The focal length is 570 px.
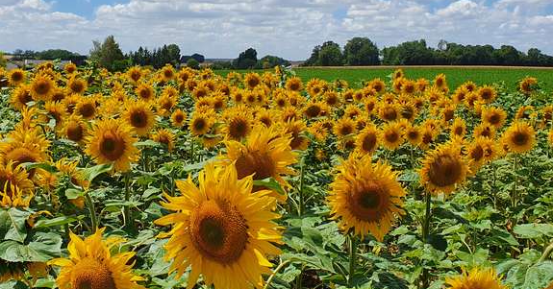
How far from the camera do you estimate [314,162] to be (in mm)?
8245

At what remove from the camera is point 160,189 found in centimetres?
489

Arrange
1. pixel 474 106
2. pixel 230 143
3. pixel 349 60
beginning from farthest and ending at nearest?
pixel 349 60, pixel 474 106, pixel 230 143

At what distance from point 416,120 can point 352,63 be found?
6402 centimetres

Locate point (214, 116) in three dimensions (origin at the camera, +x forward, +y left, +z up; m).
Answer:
(7.27, 0.79, 0.36)

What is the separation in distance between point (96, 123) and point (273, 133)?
241cm

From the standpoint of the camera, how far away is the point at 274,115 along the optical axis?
6.81 meters

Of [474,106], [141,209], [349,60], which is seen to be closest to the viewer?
[141,209]

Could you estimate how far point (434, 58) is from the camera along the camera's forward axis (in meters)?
71.5

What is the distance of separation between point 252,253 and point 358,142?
561 cm

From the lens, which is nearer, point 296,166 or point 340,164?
point 340,164

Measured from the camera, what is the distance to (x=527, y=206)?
695cm

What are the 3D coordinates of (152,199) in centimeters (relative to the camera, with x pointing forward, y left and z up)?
(533, 116, -51)

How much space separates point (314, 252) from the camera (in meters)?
2.43

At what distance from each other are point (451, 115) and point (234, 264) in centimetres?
918

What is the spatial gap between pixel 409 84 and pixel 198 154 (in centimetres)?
691

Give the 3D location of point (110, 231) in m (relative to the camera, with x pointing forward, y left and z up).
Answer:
(4.30, 1.26, -0.66)

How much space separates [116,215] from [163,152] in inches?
94.9

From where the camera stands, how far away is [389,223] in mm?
3574

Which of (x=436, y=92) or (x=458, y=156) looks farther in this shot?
(x=436, y=92)

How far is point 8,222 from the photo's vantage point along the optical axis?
8.27ft

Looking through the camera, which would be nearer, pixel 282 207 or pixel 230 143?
pixel 230 143

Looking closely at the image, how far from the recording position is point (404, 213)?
3587 mm
